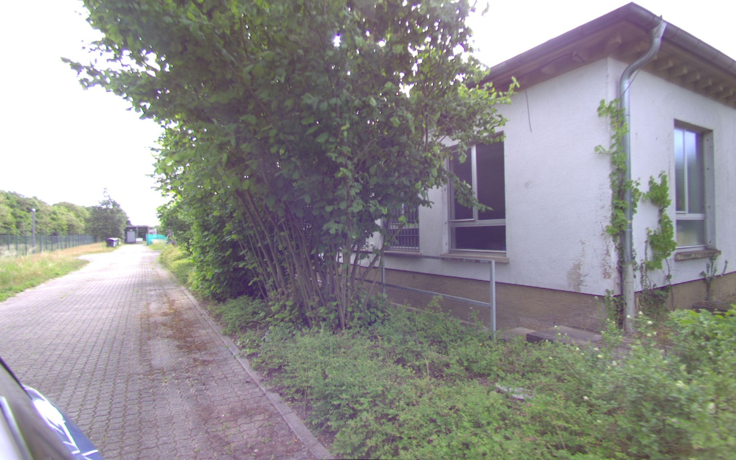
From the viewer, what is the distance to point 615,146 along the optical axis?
534 centimetres

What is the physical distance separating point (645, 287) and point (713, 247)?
2.98 meters

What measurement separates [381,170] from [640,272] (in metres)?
3.94

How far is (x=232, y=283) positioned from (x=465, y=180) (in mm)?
4680

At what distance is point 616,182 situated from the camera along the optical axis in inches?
210

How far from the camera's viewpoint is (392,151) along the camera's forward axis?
4354 millimetres

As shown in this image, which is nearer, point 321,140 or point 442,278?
point 321,140

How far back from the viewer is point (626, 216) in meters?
5.23

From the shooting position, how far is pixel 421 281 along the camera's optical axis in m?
9.07

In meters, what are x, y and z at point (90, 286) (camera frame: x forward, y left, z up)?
(12.52, 8.90, -1.85)

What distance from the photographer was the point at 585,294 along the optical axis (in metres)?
5.70

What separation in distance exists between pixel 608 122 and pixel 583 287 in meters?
2.34

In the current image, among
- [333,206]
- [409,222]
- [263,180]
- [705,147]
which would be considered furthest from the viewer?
[705,147]

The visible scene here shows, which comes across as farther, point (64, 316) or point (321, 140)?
point (64, 316)

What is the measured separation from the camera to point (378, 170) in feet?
15.4

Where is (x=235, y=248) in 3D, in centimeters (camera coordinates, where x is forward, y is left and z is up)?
(709, 236, -35)

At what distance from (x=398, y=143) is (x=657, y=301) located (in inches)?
182

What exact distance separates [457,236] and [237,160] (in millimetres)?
5899

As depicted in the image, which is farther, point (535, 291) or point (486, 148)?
point (486, 148)

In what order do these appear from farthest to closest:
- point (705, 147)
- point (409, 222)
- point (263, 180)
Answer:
point (705, 147) → point (409, 222) → point (263, 180)

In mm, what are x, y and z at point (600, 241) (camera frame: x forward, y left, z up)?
(5483, -3414, -175)

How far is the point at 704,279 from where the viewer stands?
22.1 ft

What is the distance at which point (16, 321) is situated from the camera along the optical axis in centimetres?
713
